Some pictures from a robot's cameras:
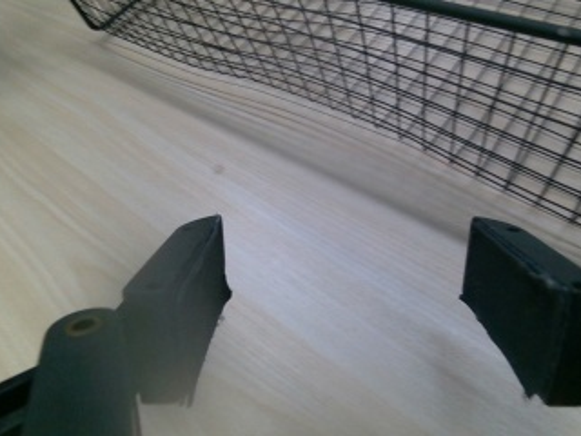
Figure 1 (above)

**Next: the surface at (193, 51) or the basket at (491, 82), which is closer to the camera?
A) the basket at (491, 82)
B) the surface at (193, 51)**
A

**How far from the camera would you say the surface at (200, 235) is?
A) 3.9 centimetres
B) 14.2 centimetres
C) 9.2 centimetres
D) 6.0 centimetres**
C

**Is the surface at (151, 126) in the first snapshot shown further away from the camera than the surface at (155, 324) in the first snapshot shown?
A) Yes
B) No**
A

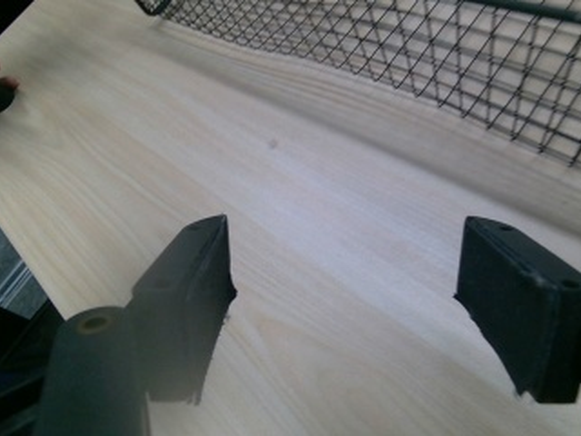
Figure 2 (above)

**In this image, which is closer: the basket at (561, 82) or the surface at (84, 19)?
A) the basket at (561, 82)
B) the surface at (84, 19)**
A

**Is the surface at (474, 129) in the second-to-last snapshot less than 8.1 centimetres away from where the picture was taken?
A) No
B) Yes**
A

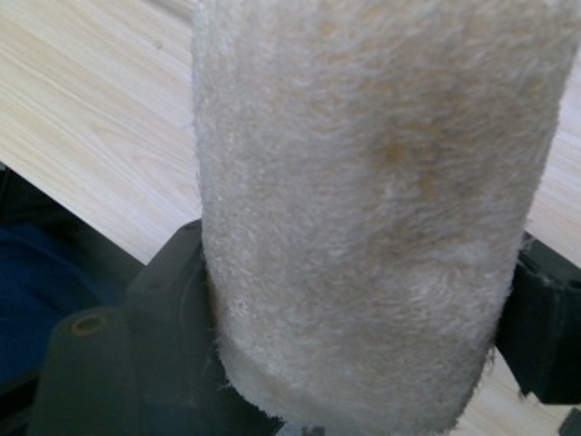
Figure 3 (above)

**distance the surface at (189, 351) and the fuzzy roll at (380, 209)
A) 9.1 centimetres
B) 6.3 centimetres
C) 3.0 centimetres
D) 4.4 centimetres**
D

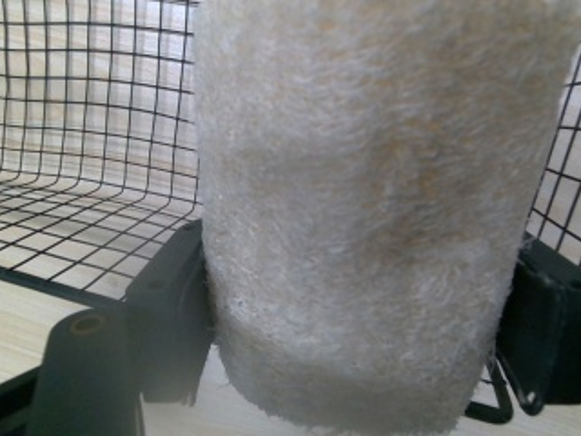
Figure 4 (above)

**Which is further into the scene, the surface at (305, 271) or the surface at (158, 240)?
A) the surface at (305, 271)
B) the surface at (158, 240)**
B

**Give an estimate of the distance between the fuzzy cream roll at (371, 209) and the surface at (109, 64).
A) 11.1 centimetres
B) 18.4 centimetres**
B

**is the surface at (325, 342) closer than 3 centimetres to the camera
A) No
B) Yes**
A

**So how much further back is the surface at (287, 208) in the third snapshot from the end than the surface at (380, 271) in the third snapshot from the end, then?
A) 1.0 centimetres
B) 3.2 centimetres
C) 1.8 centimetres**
B

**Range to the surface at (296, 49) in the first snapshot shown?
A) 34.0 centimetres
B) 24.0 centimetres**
B

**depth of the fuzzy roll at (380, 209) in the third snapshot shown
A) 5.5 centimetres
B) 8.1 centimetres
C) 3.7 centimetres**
A

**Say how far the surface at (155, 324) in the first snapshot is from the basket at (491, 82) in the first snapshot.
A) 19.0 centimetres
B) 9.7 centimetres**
A

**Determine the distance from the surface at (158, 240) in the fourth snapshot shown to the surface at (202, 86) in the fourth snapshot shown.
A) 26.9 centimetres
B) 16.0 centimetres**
B

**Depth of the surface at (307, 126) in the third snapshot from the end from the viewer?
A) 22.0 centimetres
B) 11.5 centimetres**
A

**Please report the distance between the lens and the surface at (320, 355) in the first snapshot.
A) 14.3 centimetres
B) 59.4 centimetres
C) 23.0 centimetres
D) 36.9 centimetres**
A

